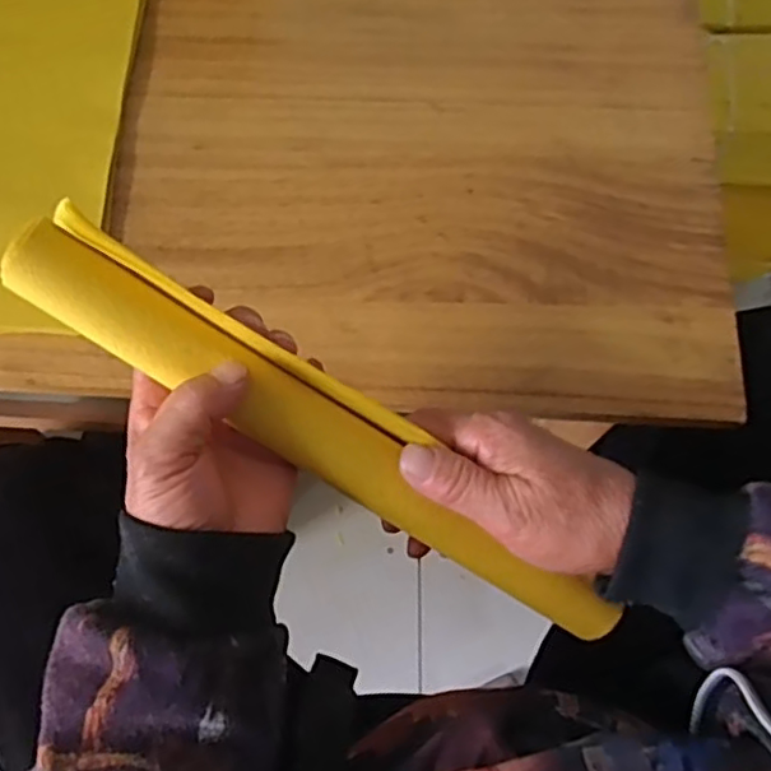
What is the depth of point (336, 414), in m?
0.322
